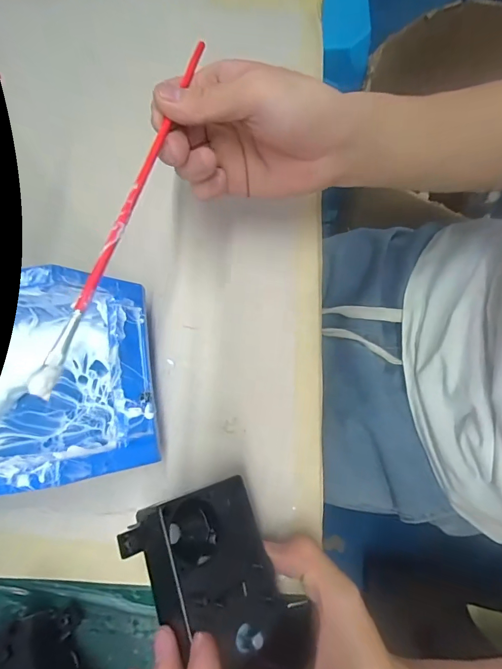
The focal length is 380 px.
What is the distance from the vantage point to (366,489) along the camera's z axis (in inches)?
17.36

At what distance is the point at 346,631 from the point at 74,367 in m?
0.244

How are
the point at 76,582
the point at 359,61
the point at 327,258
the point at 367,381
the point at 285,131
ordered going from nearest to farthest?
the point at 285,131 → the point at 76,582 → the point at 367,381 → the point at 327,258 → the point at 359,61

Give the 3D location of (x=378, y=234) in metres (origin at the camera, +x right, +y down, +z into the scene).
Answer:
(0.168, -0.132, 0.498)

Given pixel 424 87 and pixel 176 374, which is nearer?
pixel 176 374

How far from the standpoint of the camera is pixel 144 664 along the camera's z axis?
9.61 inches

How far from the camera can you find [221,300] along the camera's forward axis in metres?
0.300

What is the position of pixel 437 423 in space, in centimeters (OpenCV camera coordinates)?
(18.8, 9.0, 38.2)

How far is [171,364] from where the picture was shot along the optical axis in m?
0.288

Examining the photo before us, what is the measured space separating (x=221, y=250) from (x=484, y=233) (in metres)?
0.291

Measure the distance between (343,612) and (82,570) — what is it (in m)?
0.173

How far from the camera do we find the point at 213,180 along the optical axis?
0.231 metres

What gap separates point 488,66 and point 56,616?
1.076 meters

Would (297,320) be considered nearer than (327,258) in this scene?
Yes

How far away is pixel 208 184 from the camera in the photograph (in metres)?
0.233

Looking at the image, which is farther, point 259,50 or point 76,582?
point 259,50

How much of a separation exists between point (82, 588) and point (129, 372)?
151mm

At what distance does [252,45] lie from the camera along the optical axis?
16.45 inches

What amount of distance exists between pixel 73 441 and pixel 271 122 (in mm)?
250

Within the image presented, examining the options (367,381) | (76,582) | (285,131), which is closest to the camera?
(285,131)

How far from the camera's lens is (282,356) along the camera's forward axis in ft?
0.952

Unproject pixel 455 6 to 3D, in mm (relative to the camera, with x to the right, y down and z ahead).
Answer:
(400, -642, 739)

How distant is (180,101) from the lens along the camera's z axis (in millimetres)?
217
